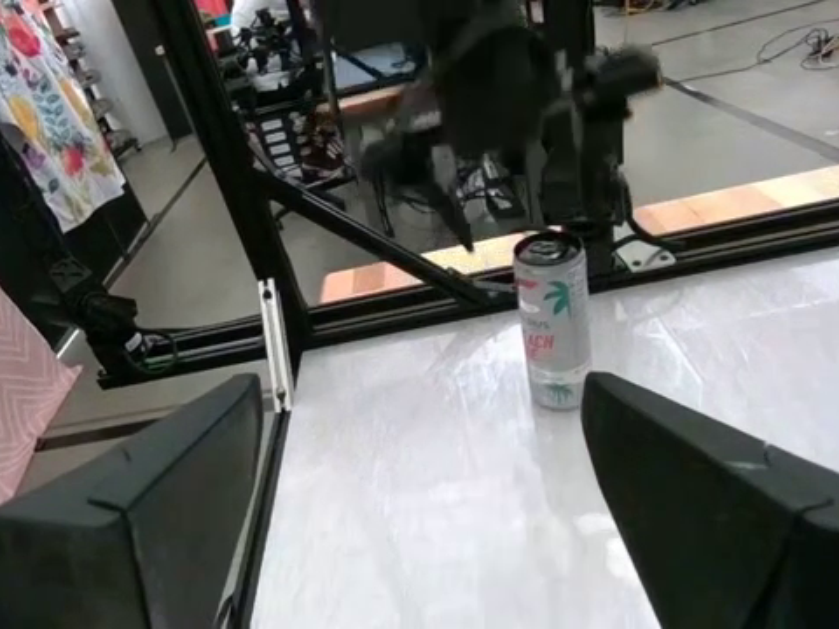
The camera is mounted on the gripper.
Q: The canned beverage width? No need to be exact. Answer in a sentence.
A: That'd be about 54 mm.
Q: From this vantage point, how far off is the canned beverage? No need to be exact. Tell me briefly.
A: Around 444 mm.
